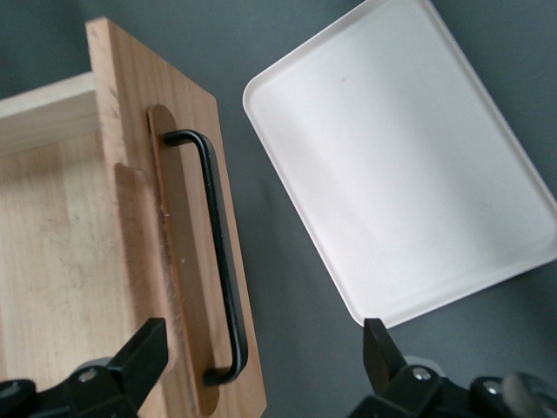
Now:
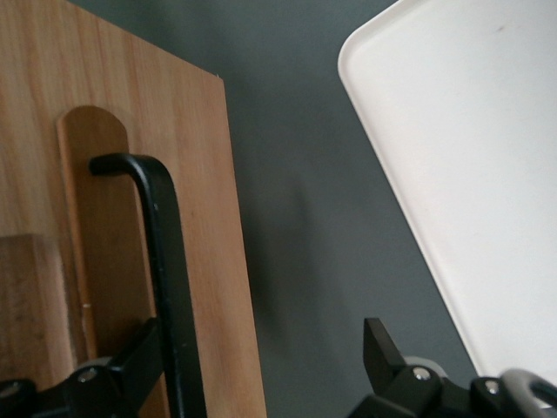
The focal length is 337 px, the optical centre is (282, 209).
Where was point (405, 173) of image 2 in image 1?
[293, 177]
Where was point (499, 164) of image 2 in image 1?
[352, 166]
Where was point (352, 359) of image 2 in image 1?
[268, 322]
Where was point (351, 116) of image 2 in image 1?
[254, 138]
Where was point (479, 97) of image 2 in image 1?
[335, 123]
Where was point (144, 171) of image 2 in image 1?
moved
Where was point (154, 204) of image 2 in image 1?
moved
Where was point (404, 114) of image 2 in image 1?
[289, 136]
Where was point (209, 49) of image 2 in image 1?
hidden
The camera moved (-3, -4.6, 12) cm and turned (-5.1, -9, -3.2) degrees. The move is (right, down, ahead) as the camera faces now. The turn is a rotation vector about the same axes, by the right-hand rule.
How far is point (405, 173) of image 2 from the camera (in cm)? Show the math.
Match in image 1: (293, 177)
Lens distortion: small
Without the rotation = (293, 177) rotated by (5.1, 9, 3.2) degrees = (350, 148)
Parallax in x = 350 − 405 = -55 px
Pixels from centre = 350 − 282 = 68 px
Depth = (focal length × move right − pixels from centre × move ahead) ÷ parallax = (337 × (-3) − 68 × 12) ÷ (-55) = (-1011 − 816) ÷ (-55) = -1827 ÷ (-55) = 33.2 cm
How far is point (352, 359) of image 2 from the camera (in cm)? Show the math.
Match in image 1: (268, 322)
Lens distortion: small
Without the rotation = (268, 322) rotated by (5.1, 9, 3.2) degrees = (315, 290)
Parallax in y = 290 − 359 = -69 px
Pixels from centre = 290 − 209 = 81 px
Depth = (focal length × move down − pixels from centre × move ahead) ÷ parallax = (337 × (-4.6) − 81 × 12) ÷ (-69) = (-1550.2 − 972) ÷ (-69) = -2522.2 ÷ (-69) = 36.6 cm
